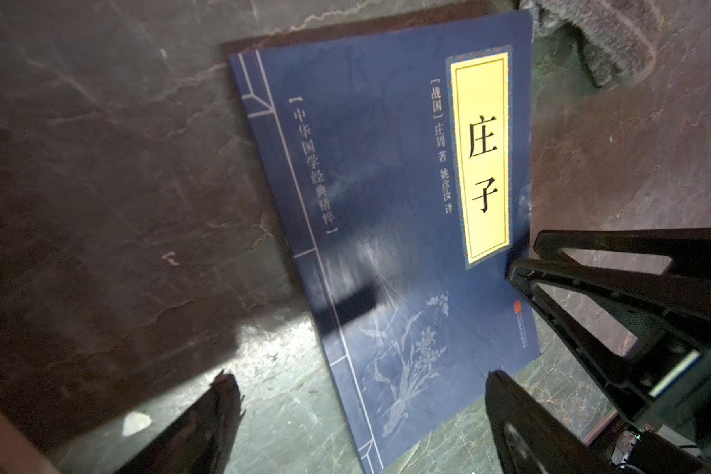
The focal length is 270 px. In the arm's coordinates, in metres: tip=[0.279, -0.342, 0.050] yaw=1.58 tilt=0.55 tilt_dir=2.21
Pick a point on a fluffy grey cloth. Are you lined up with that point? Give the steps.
Fluffy grey cloth: at (620, 25)
Spot straight below the gripper: (337, 347)
Offset right in the picture ≈ 0.145 m
Offset up in the picture ≈ 0.141 m
Picture right, in the arm's axes = (cos(yaw), sin(yaw)) = (cos(1.58), sin(1.58)) = (-0.009, 1.000)
Picture up, in the arm's axes = (-sin(yaw), cos(yaw)) = (-1.000, -0.009)
Move = offset right × picture right + offset up × picture up = 0.145 × (-0.009, 1.000) + 0.141 × (-1.000, -0.009) = (-0.142, 0.144) m
New position = tip + move = (0.279, -0.342) + (-0.142, 0.144) = (0.137, -0.198) m
Length of the move = √((-0.142)² + 0.144²) = 0.202 m
Lined up (within 0.02 m)? 0.202 ≥ 0.02, so no
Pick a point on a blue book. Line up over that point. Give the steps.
Blue book: at (388, 121)
Spot straight below the gripper: (337, 347)
Offset right in the picture ≈ 0.025 m
Offset up in the picture ≈ 0.092 m
Picture right, in the arm's axes = (cos(yaw), sin(yaw)) = (cos(1.58), sin(1.58)) = (-0.009, 1.000)
Picture up, in the arm's axes = (-sin(yaw), cos(yaw)) = (-1.000, -0.009)
Move = offset right × picture right + offset up × picture up = 0.025 × (-0.009, 1.000) + 0.092 × (-1.000, -0.009) = (-0.092, 0.024) m
New position = tip + move = (0.279, -0.342) + (-0.092, 0.024) = (0.187, -0.318) m
Length of the move = √((-0.092)² + 0.024²) = 0.095 m
Lined up before moving (within 0.02 m)? 0.095 ≥ 0.02, so no
